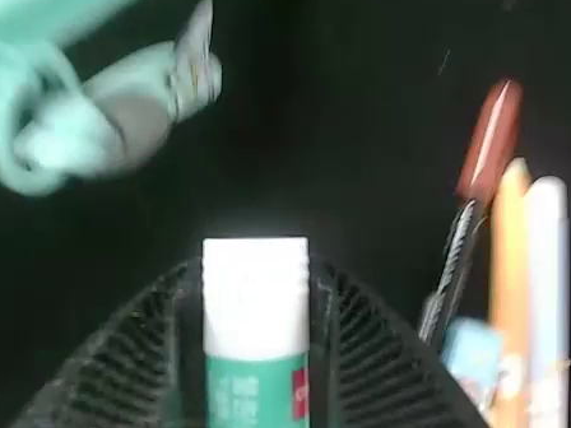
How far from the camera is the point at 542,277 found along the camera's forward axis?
8.23 inches

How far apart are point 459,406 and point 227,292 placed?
5.0cm

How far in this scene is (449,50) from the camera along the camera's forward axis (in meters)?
0.225

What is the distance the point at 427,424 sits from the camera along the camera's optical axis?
0.086 metres

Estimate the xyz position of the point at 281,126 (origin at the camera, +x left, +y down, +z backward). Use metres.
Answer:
(0.002, -0.033, -0.215)

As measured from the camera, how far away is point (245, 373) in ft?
0.388

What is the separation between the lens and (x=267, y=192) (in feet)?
0.691

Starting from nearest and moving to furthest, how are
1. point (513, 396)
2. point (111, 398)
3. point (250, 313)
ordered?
point (111, 398), point (250, 313), point (513, 396)

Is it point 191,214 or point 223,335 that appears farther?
point 191,214

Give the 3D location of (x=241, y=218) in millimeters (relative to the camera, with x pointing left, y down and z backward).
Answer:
(16, 2, -209)

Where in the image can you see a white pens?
[546, 271]

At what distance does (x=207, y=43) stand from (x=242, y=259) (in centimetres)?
12.3

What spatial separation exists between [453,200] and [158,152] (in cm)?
11.0

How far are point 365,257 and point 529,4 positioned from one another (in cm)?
12.4

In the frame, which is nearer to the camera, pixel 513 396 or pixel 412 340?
pixel 412 340

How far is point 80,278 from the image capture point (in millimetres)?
201

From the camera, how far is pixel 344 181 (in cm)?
21.4

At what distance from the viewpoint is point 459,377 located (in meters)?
0.194
